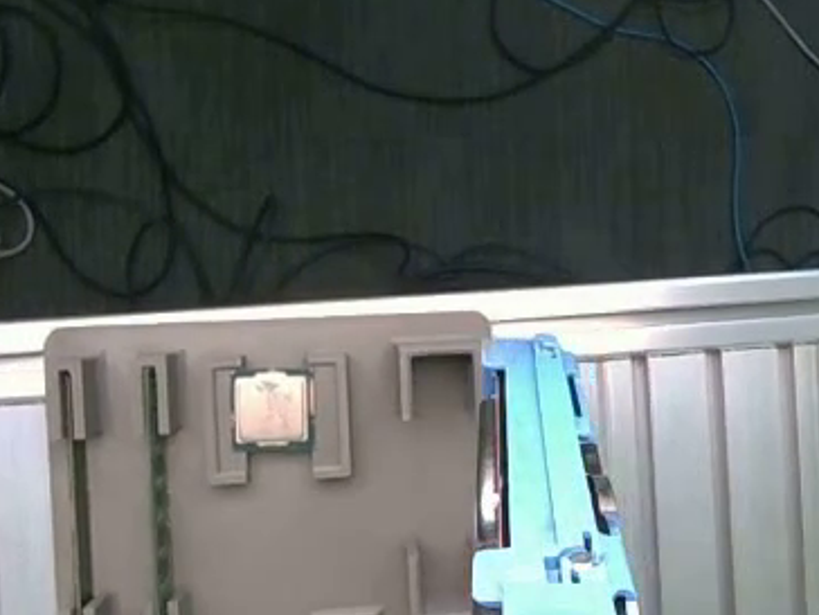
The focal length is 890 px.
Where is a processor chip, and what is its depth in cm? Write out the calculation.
Location: (271, 397)
Opposite edges: (232, 408), (309, 408)
Apparent size = 309 - 232 = 77 px
Physical size ≈ 3.5 cm
Distance from the camera = focal length × physical size / apparent size = 890 × 3.5 / 77 = 40.5 cm
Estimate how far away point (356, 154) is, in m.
1.247
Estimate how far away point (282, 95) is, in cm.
123.1
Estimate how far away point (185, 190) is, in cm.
121.4
